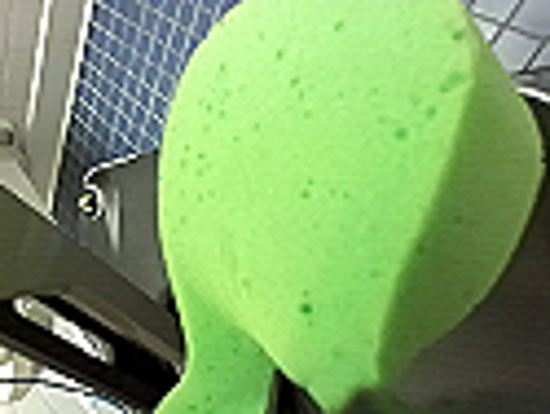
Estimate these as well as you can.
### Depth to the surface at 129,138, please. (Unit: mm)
969 millimetres

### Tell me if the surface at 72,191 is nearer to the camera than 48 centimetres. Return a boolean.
false

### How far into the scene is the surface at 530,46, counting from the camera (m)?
0.501 metres

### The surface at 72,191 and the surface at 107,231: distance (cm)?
69.9 centimetres

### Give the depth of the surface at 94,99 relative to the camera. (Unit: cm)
102.5 centimetres

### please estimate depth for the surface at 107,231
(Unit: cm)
57.1 centimetres

